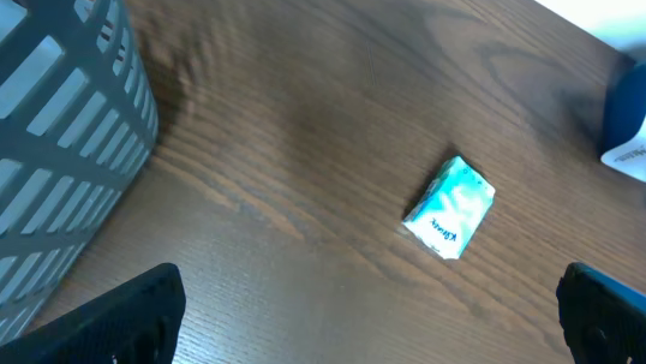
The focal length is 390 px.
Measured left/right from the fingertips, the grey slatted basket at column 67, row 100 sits 14.2 centimeters left.
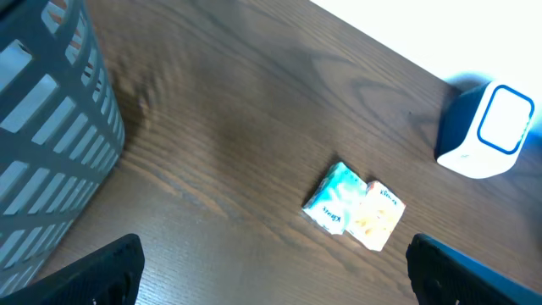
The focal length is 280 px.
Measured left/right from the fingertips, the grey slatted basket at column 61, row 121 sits 14.2 centimeters left.
